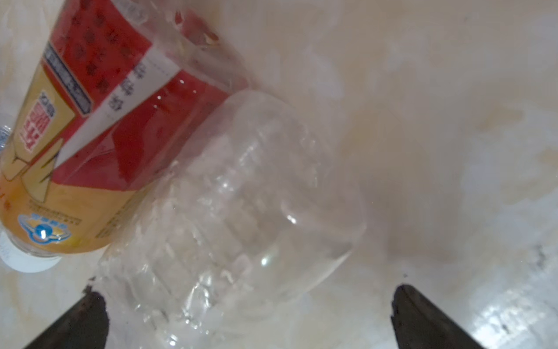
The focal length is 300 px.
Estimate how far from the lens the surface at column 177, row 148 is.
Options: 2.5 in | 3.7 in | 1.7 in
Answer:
3.7 in
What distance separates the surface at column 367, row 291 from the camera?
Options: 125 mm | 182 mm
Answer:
125 mm
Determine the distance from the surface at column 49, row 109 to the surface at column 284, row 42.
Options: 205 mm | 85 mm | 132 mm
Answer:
85 mm
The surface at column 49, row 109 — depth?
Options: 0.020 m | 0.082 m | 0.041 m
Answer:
0.082 m
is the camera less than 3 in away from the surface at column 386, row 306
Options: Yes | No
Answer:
No
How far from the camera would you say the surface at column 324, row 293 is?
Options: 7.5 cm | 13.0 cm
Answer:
13.0 cm
